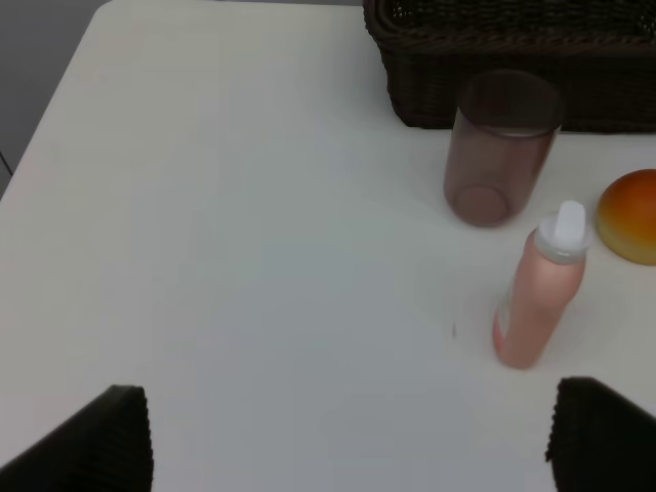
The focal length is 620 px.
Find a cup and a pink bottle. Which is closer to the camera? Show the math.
Cup: at (510, 112), depth: about 40.1 cm
Pink bottle: at (551, 263), depth: about 33.1 cm
Depths: 33.1 < 40.1
Answer: pink bottle
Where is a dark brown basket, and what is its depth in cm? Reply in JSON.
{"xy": [590, 46], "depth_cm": 44.2}
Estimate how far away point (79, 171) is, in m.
0.506
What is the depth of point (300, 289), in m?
0.439
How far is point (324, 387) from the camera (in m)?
0.397
